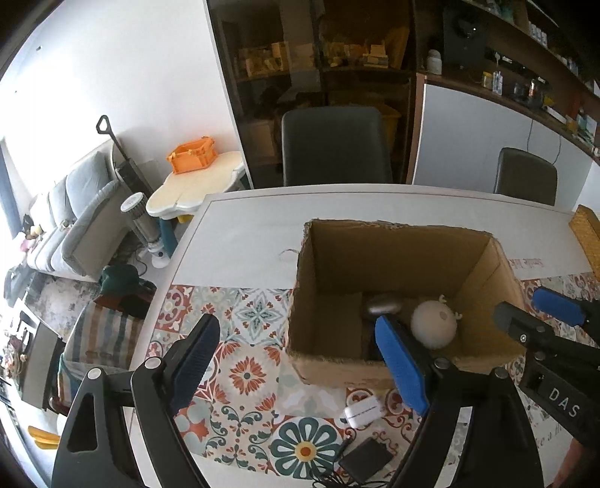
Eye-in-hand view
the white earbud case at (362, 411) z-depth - 0.20 m
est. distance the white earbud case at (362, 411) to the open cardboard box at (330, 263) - 0.18 m
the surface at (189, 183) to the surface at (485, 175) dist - 1.62 m
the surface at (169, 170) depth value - 1.52 m
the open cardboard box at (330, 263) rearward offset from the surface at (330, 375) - 0.10 m
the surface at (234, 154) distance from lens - 1.34 m
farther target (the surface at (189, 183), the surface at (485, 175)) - The surface at (189, 183)
